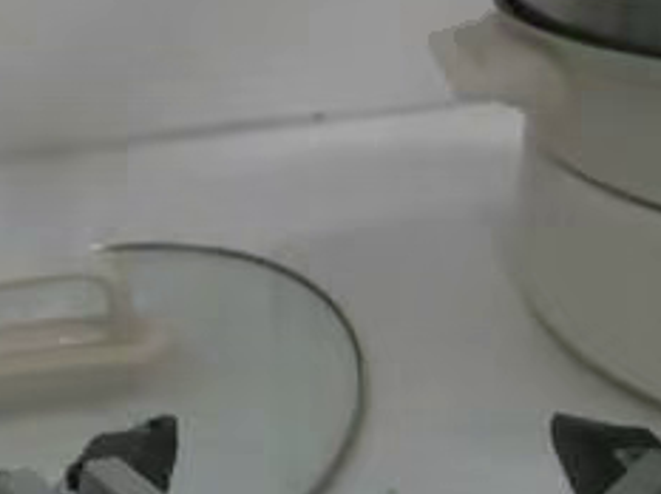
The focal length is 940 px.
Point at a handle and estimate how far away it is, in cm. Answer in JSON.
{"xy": [495, 69], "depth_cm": 36.2}
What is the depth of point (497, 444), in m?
0.37
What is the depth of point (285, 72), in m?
0.71
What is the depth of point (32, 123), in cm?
71.0
